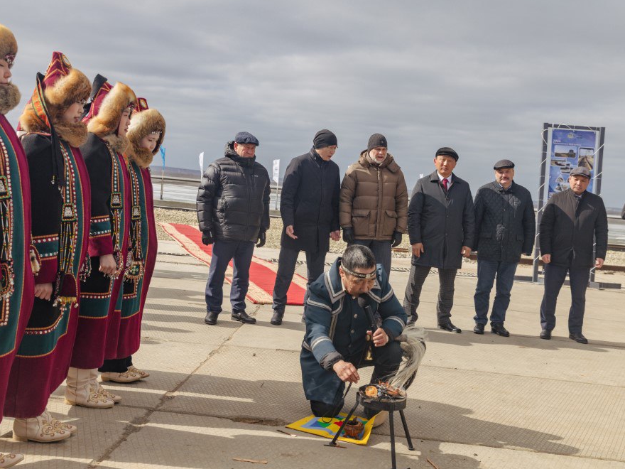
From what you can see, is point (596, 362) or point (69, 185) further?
point (596, 362)

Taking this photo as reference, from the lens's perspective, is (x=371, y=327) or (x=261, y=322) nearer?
(x=371, y=327)

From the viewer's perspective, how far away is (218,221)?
7.00m

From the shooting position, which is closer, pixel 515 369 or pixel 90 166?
pixel 90 166

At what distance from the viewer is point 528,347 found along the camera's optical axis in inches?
276

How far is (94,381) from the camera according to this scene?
4.32 m

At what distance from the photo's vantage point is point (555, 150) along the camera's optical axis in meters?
11.9

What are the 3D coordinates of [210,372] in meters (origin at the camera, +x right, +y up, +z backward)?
(-0.80, -1.08, -5.25)

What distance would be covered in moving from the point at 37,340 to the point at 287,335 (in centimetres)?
354

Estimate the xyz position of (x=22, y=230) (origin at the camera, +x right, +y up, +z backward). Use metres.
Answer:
(-1.31, 0.02, -3.00)

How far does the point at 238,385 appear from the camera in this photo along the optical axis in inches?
195

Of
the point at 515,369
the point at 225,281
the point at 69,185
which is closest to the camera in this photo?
the point at 69,185

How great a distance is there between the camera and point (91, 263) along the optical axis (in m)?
4.02

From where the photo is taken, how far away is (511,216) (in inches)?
298

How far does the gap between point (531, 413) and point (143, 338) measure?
3.44 meters

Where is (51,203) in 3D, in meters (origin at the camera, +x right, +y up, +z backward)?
(-1.33, 0.16, -3.37)

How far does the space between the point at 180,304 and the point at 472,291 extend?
16.9ft

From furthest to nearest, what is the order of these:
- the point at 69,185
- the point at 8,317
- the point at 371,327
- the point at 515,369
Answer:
the point at 515,369, the point at 371,327, the point at 69,185, the point at 8,317

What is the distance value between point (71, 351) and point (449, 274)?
4566 millimetres

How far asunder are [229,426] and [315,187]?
3.55 meters

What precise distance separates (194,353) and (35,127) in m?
2.85

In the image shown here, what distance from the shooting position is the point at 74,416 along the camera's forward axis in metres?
4.07

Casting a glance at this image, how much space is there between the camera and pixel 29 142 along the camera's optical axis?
3.36m
